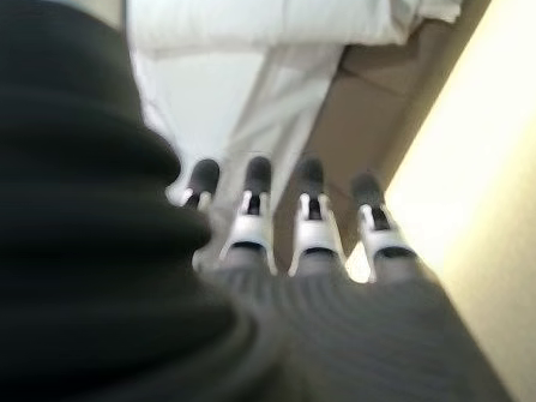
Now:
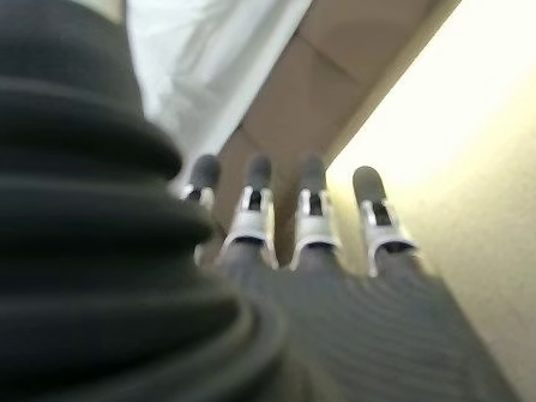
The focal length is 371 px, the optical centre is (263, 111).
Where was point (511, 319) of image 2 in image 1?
out of view
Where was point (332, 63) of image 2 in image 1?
[330, 181]
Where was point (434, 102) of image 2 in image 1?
[430, 208]
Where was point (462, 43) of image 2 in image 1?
[443, 156]
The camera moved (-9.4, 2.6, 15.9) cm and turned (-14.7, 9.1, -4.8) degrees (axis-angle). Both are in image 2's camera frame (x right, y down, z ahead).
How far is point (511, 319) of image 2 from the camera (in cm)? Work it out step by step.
Same point in image 1: out of view, so can't triangulate
Depth ≈ 53.6 cm
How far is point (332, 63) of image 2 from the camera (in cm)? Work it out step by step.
Same point in image 1: (330, 181)
Lens distortion: small
Corrected for the turn = (330, 181) rotated by (14.7, -9.1, 4.8) degrees = (268, 87)
Disparity in x = 268 - 332 = -64 px
Pixels from centre = 268 - 263 = 5 px
Depth = (focal length × move right - pixels from centre × move ahead) / disparity = (371 × (-9.4) - 5 × 15.9) / (-64) = (-3487.4 - 79.5) / (-64) = -3566.9 / (-64) = 55.7 cm
